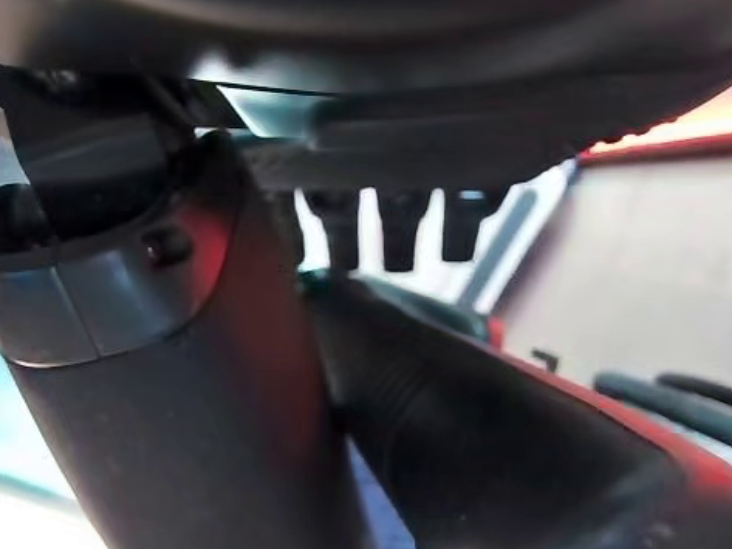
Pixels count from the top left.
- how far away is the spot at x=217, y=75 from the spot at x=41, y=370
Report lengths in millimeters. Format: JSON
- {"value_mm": 42}
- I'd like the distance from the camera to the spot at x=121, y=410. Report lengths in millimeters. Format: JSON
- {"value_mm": 59}
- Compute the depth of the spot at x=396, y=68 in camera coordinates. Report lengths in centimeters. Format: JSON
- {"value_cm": 5.7}
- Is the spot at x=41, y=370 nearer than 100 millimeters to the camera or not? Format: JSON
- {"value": true}
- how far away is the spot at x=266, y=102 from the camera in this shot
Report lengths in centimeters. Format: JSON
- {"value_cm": 6.3}
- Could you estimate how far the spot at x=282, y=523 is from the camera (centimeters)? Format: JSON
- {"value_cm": 7.0}
